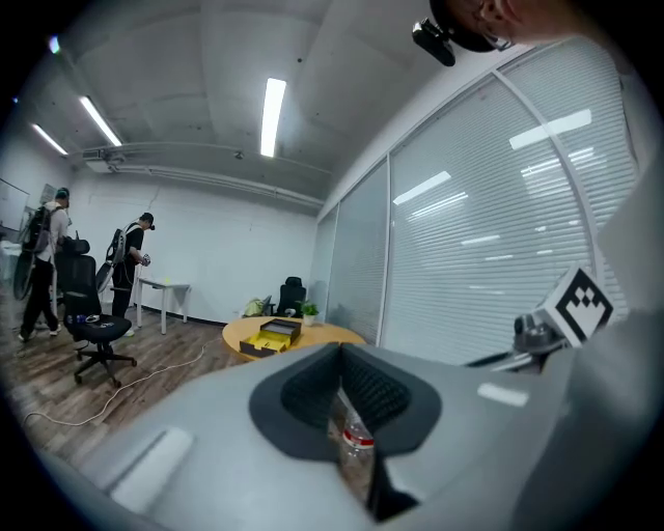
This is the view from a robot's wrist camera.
**Question:** What is the depth value of the surface at x=352, y=232? Reply in plain English.
**Answer:** 1.78 m, roughly.

**Question:** How much distance separates the camera from the box seen at x=273, y=334? Reply in plain English.
**Answer:** 0.87 m or so.

**Question:** I'm trying to tell which is farther from the camera, the surface at x=314, y=196 or the surface at x=374, y=257. Reply in plain English.
**Answer:** The surface at x=314, y=196 is the more distant one.

**Question:** Find the distance between the surface at x=375, y=275 and the camera. Reply in plain English.
**Answer:** It's roughly 1.26 m from the lens.

**Question:** What is the depth value of the surface at x=289, y=241? Reply in plain English.
**Answer:** Roughly 3.33 m from the viewpoint.

**Question:** what depth is the surface at x=204, y=325 at
Reply in plain English.
**Answer:** Depth: 2.39 m.

**Question:** For the log: distance between the surface at x=314, y=196 and the box seen at x=273, y=334? Reply in plain English.
**Answer:** Close to 3.33 m.

**Question:** How far is it from the surface at x=278, y=305 over to the surface at x=289, y=241? Reply in plain English.
**Answer:** Around 1.40 m, point to point.

